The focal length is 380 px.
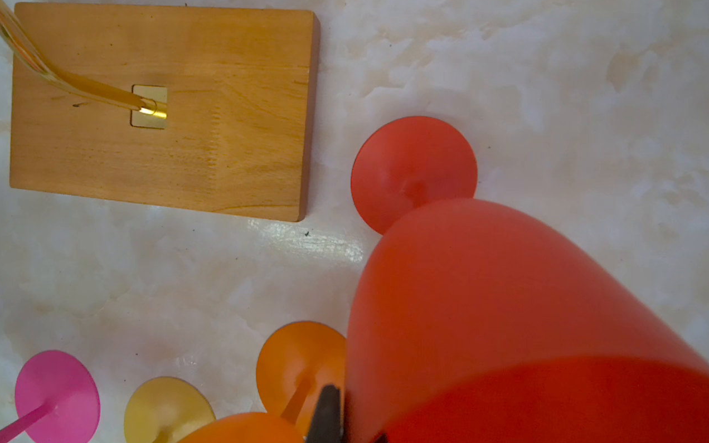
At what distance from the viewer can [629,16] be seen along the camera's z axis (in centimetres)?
21.4

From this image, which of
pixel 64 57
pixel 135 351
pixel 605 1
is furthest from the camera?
pixel 135 351

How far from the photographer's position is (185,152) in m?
0.235

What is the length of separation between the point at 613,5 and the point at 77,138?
1.130ft

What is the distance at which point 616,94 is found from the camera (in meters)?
0.219

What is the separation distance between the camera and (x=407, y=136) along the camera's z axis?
0.223m

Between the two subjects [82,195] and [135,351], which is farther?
[135,351]

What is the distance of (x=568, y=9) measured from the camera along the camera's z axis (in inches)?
8.54

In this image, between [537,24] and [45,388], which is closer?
[537,24]

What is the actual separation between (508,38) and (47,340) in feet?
1.272

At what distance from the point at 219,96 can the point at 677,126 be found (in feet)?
0.888

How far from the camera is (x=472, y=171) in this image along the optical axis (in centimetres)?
22.1

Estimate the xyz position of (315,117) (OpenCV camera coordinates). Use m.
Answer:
(-0.026, -0.065, 0.242)

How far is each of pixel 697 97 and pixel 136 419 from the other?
41.6cm

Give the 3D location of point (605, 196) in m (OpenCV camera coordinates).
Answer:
(0.148, -0.014, 0.227)

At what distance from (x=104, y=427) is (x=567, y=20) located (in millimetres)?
414

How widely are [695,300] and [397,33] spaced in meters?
0.229

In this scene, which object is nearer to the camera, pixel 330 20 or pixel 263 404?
pixel 330 20

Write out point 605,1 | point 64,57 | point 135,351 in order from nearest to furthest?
point 605,1 < point 64,57 < point 135,351

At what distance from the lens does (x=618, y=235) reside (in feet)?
0.750

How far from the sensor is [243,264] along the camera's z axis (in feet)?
0.856

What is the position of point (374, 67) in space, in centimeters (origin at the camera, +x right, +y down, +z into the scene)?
(1.2, -9.3, 23.4)

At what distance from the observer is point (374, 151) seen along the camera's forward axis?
0.227 m
